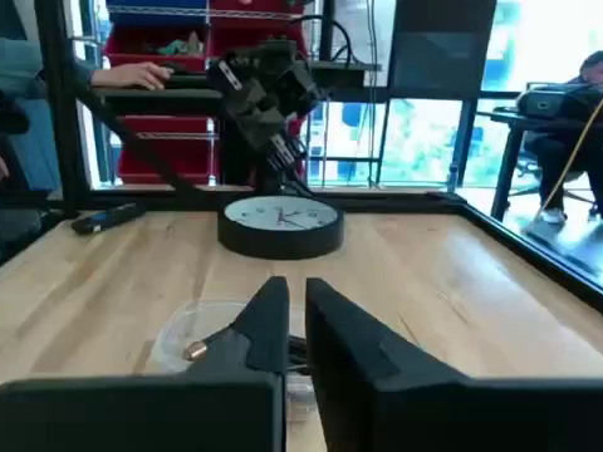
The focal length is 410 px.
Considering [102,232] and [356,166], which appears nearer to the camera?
[102,232]

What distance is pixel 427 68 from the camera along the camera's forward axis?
2.656 m

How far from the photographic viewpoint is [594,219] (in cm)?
272.4

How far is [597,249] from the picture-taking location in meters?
2.310

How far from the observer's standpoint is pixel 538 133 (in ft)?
8.077

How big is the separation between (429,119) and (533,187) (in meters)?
0.804

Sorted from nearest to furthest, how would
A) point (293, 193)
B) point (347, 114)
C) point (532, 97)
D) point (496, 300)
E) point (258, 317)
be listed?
point (258, 317), point (496, 300), point (293, 193), point (532, 97), point (347, 114)

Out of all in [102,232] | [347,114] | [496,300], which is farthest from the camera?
[347,114]

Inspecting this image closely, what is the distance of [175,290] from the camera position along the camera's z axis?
1.519ft

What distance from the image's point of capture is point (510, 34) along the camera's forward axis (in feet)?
9.145

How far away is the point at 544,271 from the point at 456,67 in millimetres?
2454

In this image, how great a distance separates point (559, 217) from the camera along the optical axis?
2585mm

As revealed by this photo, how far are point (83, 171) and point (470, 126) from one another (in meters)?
2.851

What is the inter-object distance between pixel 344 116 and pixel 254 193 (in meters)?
2.287

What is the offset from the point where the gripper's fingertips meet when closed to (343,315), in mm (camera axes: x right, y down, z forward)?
(7, -1, -27)

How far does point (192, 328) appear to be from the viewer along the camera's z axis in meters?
0.396

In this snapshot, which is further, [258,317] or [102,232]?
[102,232]

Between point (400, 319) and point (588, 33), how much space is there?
10.472 feet

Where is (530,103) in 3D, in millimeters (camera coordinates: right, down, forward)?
(1272, -684, 2381)

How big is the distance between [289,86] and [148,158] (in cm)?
29.4

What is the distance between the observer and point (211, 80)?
22.54 inches

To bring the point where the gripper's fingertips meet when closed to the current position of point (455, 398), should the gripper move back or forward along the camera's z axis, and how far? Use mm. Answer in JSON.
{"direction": "back", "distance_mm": 72}

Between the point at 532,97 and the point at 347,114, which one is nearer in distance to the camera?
the point at 532,97

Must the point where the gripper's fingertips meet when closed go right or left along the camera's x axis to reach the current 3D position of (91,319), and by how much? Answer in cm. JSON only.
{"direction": "left", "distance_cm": 21.5}

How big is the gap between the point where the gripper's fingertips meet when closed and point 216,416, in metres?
0.075

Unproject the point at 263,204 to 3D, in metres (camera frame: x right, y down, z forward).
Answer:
(-0.065, -0.037, 0.676)

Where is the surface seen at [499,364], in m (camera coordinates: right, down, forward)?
(0.176, 0.124, 0.378)
